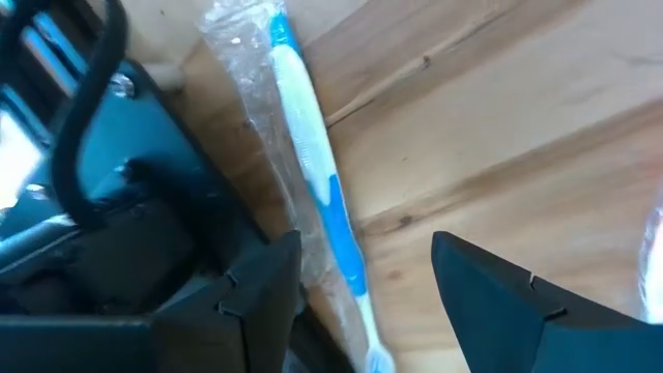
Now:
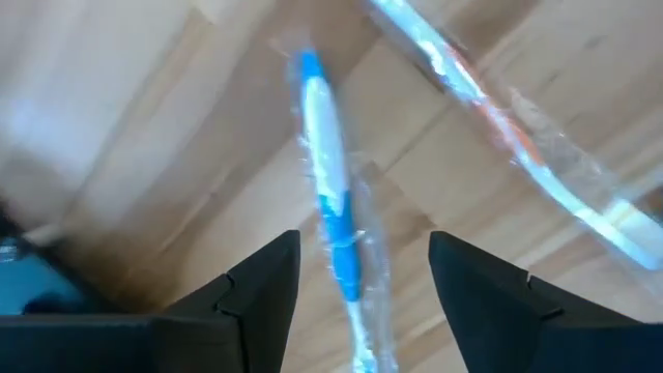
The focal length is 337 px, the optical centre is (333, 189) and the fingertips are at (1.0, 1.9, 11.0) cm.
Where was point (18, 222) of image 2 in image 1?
[134, 50]
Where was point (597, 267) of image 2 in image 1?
out of view
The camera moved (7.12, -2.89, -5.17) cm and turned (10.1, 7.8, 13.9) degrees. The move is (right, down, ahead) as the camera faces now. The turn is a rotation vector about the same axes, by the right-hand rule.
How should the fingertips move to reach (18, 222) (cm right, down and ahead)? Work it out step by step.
Same point in image 1: (134, 50)
Lens distortion: small
With the camera's turn undone = (134, 50) rotated by (-10.1, -7.8, -13.9) degrees = (55, 164)
Parallax in y = 164 − 222 = -58 px
Pixels from centre = 164 − 189 = -25 px
Depth = (focal length × move down − pixels from centre × move ahead) ÷ parallax = (337 × (-2.89) − (-25) × (-5.17)) ÷ (-58) = (-973.93 − 129.25) ÷ (-58) = -1103.18 ÷ (-58) = 19.0 cm
Right of the camera ≈ -18.1 cm
Down from the camera ≈ 1.9 cm
From the fingertips = (right, down, depth) − fingertips = (-18.1, 1.9, 19.0) − (1.0, 1.9, 11.0) = (-19.1, 0.0, 8.0) cm
Would closing now pinch that exact spot? no
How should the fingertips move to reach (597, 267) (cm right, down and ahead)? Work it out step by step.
Same point in image 1: out of view, so can't triangulate
Estimated depth ≈ 14.6 cm
Right of the camera ≈ 11.6 cm
Down from the camera ≈ 3.5 cm
From the fingertips = (right, down, depth) − fingertips = (11.6, 3.5, 14.6) − (1.0, 1.9, 11.0) = (10.6, 1.6, 3.6) cm
Would closing now pinch that exact spot? no
